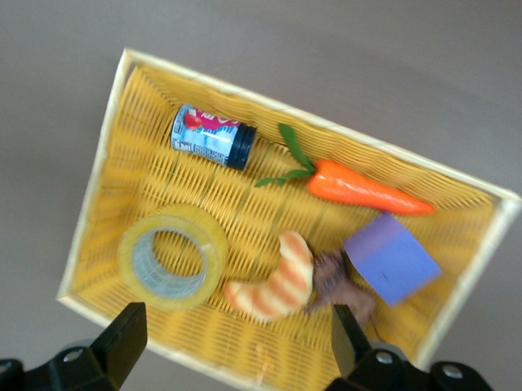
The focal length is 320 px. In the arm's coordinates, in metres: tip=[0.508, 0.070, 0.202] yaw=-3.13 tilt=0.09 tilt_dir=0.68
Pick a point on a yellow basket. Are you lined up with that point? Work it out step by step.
Yellow basket: pixel (140, 175)
Going straight down, the gripper lands at: (263, 217)
Error right in the picture ≈ -0.142 m
Error up in the picture ≈ 0.052 m
Picture right, in the arm's axes = (cos(yaw), sin(yaw)) = (cos(-3.13), sin(-3.13)) = (-1.000, -0.012)
Picture up, in the arm's axes = (-sin(yaw), cos(yaw)) = (0.012, -1.000)
Move = error right × picture right + error up × picture up = -0.142 × (-1.000, -0.012) + 0.052 × (0.012, -1.000) = (0.143, -0.050) m
Goal = tip + move = (0.508, 0.070) + (0.143, -0.050) = (0.651, 0.020) m
Length of the move = √(0.143² + (-0.050)²) = 0.151 m
Lined up (within 0.02 m)? 0.151 ≥ 0.02, so no
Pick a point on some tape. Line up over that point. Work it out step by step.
Tape: pixel (164, 289)
Going straight down, the gripper lands at: (263, 217)
Error right in the picture ≈ -0.114 m
Error up in the picture ≈ -0.077 m
Picture right, in the arm's axes = (cos(yaw), sin(yaw)) = (cos(-3.13), sin(-3.13)) = (-1.000, -0.012)
Picture up, in the arm's axes = (-sin(yaw), cos(yaw)) = (0.012, -1.000)
Move = error right × picture right + error up × picture up = -0.114 × (-1.000, -0.012) + (-0.077) × (0.012, -1.000) = (0.113, 0.078) m
Goal = tip + move = (0.508, 0.070) + (0.113, 0.078) = (0.621, 0.148) m
Length of the move = √(0.113² + 0.078²) = 0.137 m
Already lined up (within 0.02 m)? 0.137 ≥ 0.02, so no
